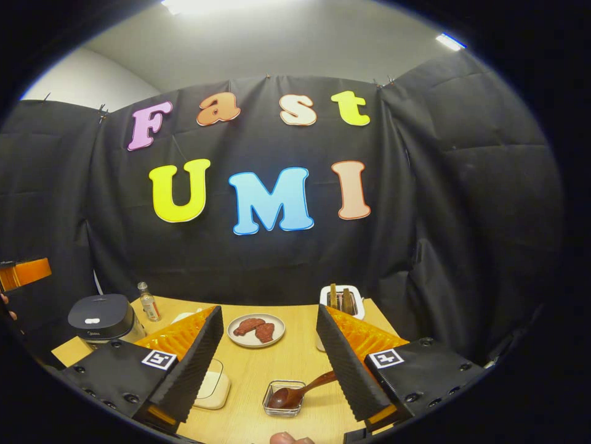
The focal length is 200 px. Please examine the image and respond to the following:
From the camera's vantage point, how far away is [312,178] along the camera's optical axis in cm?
86.2

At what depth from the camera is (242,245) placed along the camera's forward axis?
821 millimetres

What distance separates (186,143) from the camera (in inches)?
30.29

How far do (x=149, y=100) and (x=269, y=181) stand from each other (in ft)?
3.203

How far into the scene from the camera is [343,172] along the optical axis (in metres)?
0.881

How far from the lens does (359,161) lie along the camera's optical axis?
901 millimetres

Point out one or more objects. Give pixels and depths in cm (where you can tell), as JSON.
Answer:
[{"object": "small glass dish", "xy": [282, 398]}, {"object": "small bottle", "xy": [147, 300], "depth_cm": 53.7}, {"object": "white toaster", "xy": [343, 300], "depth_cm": 50.9}, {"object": "rice cooker", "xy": [101, 317]}]

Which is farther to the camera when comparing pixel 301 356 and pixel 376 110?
pixel 376 110

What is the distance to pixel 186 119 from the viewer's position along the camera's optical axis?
762 millimetres

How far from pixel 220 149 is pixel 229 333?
0.852 m

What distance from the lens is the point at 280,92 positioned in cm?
83.6

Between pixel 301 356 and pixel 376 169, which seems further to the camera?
pixel 376 169

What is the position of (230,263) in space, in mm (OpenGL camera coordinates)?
(-281, -207, -816)

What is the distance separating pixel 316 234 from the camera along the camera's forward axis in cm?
86.4

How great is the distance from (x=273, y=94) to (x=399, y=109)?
71.5cm

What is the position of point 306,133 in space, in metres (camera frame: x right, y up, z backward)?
(0.066, 0.475, -0.858)

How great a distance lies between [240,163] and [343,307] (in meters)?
0.743

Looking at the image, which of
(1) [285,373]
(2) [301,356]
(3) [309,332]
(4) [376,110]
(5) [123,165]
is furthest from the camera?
(4) [376,110]
